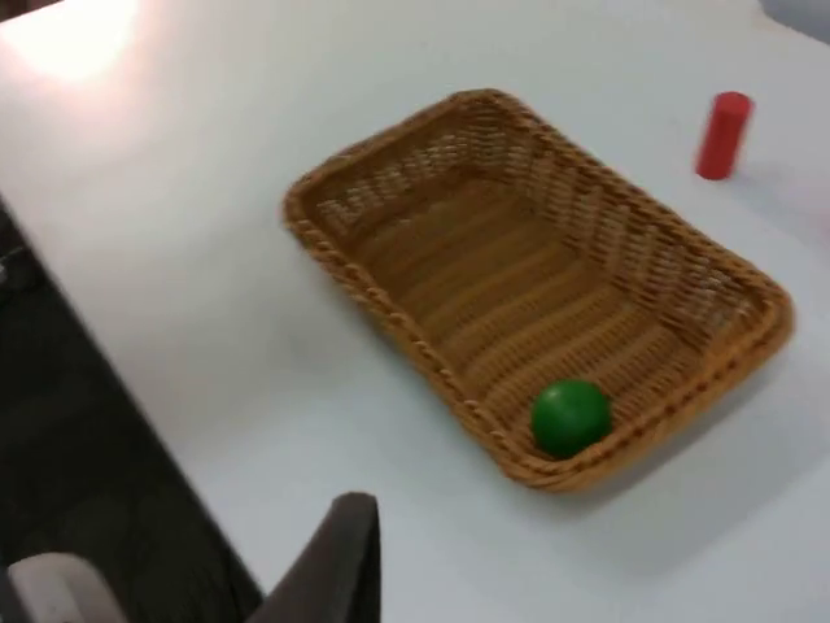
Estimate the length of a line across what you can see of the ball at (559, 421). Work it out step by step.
Physical span ≈ 4.4 cm
Edges: (533, 438), (604, 395)
Span in the image = √((604 − 533)² + (438 − 395)²) = 83 px
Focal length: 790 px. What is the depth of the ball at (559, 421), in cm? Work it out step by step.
Depth = focal length × physical span ÷ span in the image = 790 × 4.4 ÷ 83 = 41.9 cm
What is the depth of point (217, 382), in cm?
49.9
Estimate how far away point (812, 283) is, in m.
0.534
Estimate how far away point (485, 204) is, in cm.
58.8
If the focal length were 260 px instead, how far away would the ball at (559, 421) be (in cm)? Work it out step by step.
Depth = focal length × physical span ÷ span in the image = 260 × 4.4 ÷ 83 = 13.8 cm
